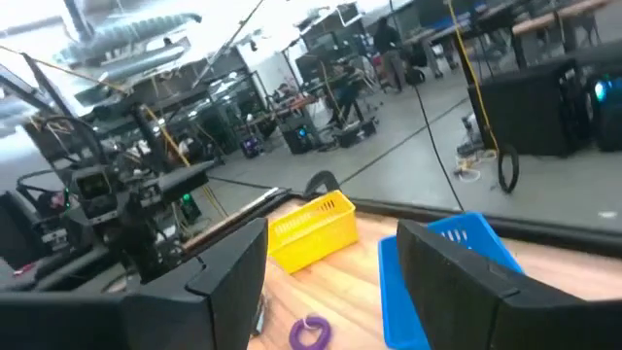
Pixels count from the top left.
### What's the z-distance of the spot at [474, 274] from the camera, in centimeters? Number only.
6.7

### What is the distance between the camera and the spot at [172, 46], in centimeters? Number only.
474.8

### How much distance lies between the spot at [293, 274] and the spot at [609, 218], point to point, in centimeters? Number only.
163.9

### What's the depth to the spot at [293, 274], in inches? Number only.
19.3

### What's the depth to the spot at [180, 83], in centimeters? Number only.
487.9

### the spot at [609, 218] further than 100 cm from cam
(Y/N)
Y

